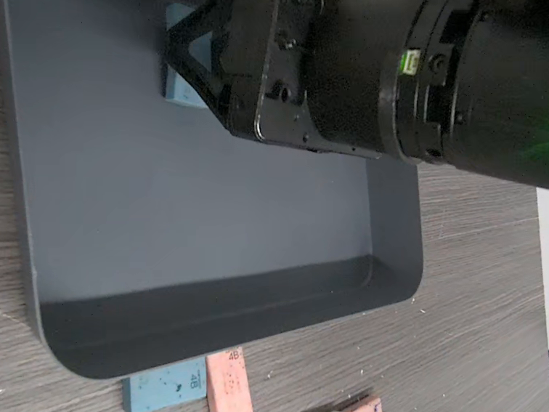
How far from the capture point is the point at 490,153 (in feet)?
0.450

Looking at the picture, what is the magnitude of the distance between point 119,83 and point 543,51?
19.4cm

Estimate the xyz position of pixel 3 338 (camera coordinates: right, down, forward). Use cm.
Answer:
(-11.8, 5.4, 20.2)

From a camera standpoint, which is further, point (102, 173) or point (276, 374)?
point (276, 374)

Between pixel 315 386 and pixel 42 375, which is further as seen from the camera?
pixel 315 386

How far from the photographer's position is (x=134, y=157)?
253 millimetres

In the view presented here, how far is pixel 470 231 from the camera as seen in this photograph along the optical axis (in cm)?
50.7

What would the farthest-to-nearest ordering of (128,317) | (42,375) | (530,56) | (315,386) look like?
(315,386) → (128,317) → (42,375) → (530,56)

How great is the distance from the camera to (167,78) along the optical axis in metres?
0.270

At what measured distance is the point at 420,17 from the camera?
0.151m

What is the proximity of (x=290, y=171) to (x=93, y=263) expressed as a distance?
14.7 cm

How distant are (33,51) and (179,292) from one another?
0.419 feet

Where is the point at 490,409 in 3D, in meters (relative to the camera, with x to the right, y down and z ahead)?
(0.229, 0.204, 0.504)

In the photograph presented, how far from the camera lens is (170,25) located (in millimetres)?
276

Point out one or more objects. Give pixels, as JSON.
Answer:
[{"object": "blue eraser", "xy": [179, 89]}]

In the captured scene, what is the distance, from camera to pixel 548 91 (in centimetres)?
12.4

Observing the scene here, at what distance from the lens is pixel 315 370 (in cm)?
33.1
